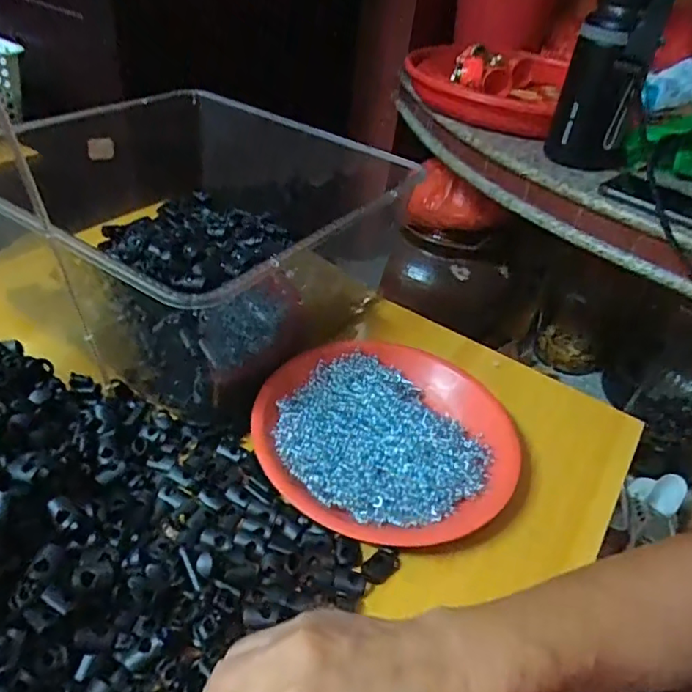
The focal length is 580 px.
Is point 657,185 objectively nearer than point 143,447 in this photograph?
No

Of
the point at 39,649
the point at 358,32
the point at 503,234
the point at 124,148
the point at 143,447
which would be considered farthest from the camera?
the point at 503,234

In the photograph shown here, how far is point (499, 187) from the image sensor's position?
777 millimetres

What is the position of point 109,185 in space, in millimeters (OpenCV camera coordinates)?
(-291, -197, 712)

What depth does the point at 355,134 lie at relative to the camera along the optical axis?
46.42 inches

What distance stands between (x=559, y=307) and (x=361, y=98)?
0.619 meters

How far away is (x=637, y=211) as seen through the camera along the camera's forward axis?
670 mm

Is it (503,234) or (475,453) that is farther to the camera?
(503,234)

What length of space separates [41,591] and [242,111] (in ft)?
1.633

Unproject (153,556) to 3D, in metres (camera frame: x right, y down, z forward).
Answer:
(-0.112, 0.122, 0.336)

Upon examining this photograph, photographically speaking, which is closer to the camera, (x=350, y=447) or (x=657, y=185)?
(x=350, y=447)

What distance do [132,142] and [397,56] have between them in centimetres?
40.0

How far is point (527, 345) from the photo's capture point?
1.361 metres

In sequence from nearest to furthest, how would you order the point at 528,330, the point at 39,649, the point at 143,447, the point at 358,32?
the point at 39,649
the point at 143,447
the point at 358,32
the point at 528,330

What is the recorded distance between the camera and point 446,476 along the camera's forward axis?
39.8 centimetres

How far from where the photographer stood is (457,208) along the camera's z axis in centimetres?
102.5

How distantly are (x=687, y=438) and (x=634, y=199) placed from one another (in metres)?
0.535

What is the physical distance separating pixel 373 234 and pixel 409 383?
638mm

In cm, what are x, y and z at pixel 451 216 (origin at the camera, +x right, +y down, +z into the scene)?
(19.1, -23.3, 104.3)

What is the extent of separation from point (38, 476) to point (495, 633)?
25.5 centimetres

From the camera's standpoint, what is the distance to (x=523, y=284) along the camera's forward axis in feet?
3.842

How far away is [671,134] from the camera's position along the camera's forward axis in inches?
29.47

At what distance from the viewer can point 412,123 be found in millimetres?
915
